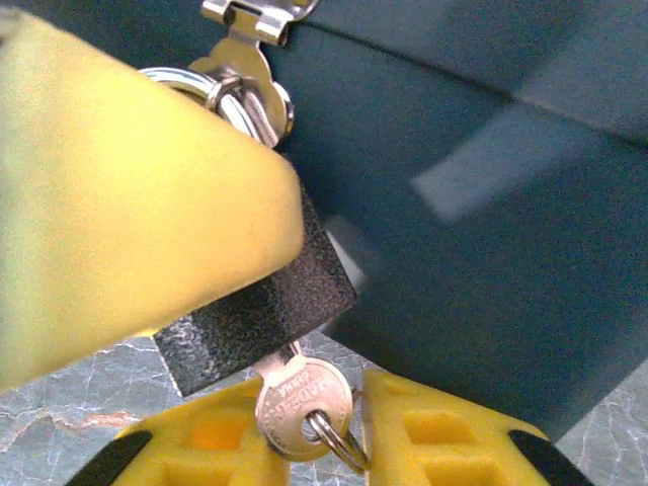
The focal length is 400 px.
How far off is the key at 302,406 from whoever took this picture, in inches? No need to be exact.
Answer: It's roughly 3 in from the lens.
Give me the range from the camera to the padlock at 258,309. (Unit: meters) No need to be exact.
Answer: It's 0.06 m away.
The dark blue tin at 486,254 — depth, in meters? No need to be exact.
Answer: 0.07 m from the camera.
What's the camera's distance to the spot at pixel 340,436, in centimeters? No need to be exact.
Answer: Looks like 7 cm.
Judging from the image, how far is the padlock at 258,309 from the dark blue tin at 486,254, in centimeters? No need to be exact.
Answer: It comes to 4 cm.
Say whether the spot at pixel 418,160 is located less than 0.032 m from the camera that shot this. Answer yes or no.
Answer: no
